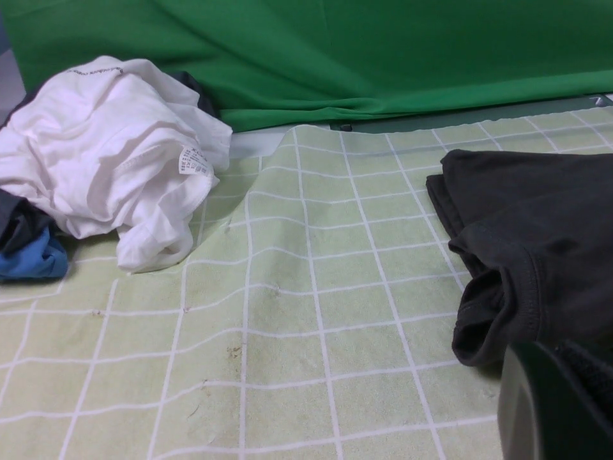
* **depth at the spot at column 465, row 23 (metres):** 0.601
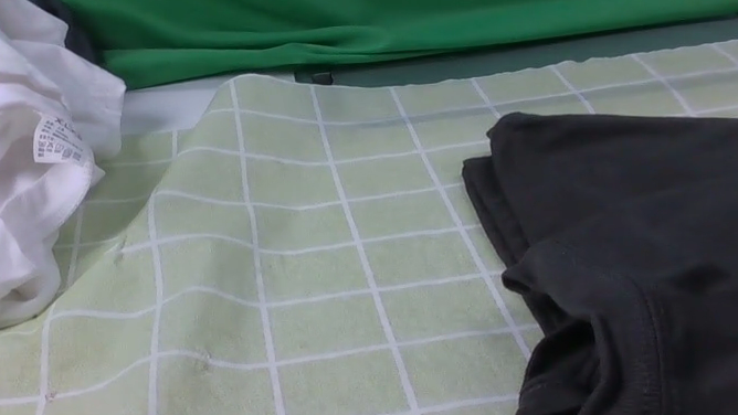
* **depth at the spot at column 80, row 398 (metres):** 0.366
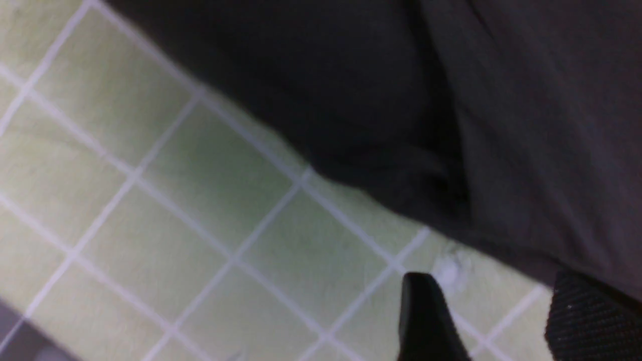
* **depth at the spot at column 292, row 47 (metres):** 0.156
